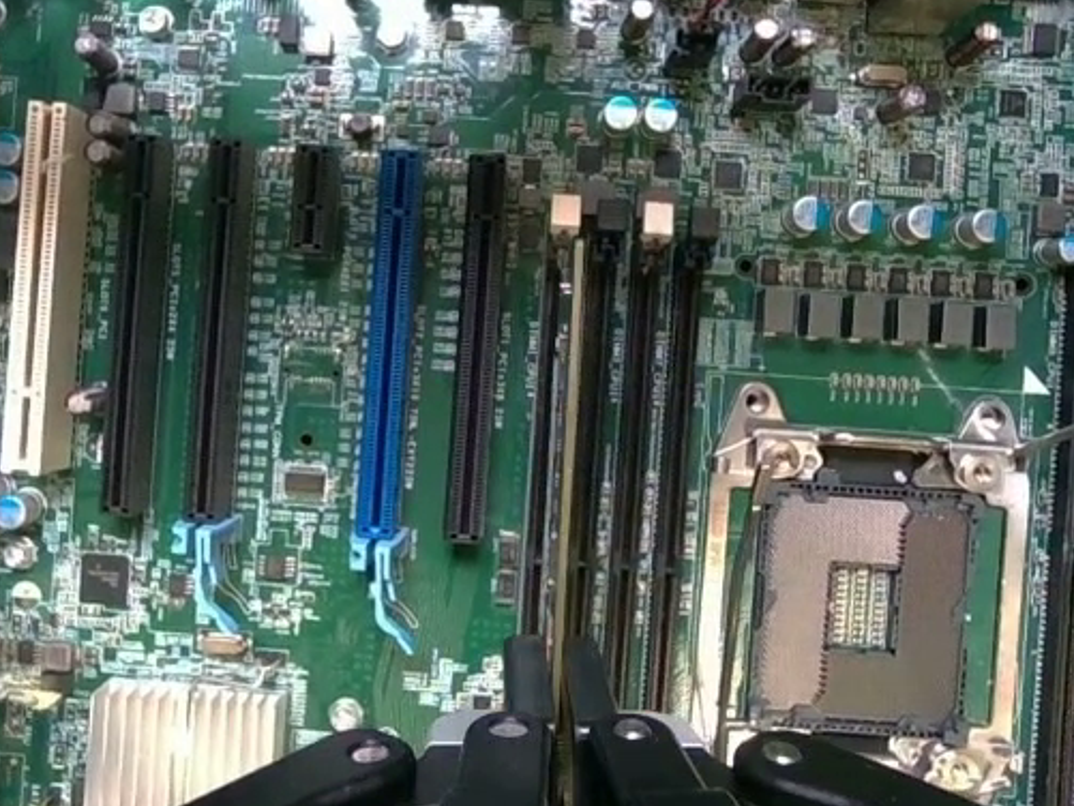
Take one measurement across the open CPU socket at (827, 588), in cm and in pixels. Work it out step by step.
Real size ≈ 7.6 cm
Opposite edges: (702, 581), (1021, 601)
Size in pixels = √((1021 − 702)² + (601 − 581)²) = 320 px
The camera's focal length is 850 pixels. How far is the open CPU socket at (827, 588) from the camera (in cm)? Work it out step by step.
Distance = focal length × real size ÷ size in pixels = 850 × 7.6 ÷ 320 = 20.2 cm
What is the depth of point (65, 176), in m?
0.193
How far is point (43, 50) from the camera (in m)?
0.207
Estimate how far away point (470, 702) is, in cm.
20.3
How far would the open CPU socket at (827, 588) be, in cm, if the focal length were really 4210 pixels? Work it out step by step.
Distance = focal length × real size ÷ size in pixels = 4210 × 7.6 ÷ 320 = 100.0 cm
